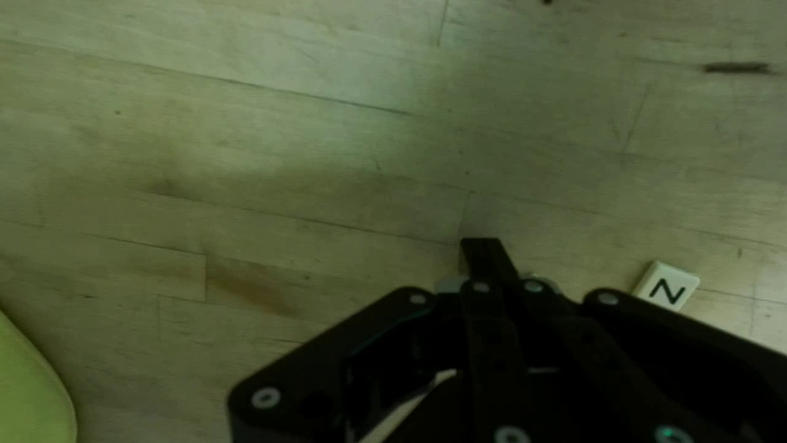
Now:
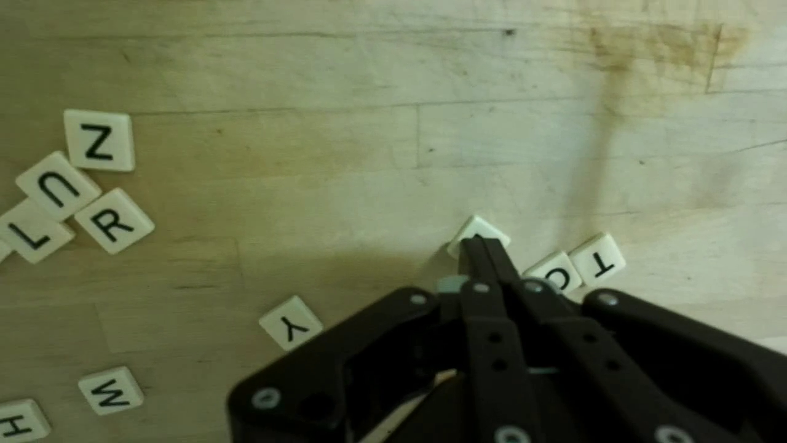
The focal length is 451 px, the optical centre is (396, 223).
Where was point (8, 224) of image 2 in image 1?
hidden
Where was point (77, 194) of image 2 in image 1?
hidden
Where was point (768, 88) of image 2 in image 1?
out of view
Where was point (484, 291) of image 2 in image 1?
on the gripper
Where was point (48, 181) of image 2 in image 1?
hidden
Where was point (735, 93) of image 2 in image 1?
out of view
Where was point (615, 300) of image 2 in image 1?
on the gripper
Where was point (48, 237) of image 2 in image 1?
hidden
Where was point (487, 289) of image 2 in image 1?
on the gripper
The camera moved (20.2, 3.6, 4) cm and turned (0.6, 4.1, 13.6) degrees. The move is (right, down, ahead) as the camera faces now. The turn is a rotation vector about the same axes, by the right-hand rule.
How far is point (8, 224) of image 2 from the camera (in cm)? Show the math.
Match in image 1: hidden, so can't triangulate
Depth by eye: about 15.3 cm
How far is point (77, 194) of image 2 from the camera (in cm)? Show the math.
Match in image 1: hidden, so can't triangulate
Depth by eye: about 15.2 cm
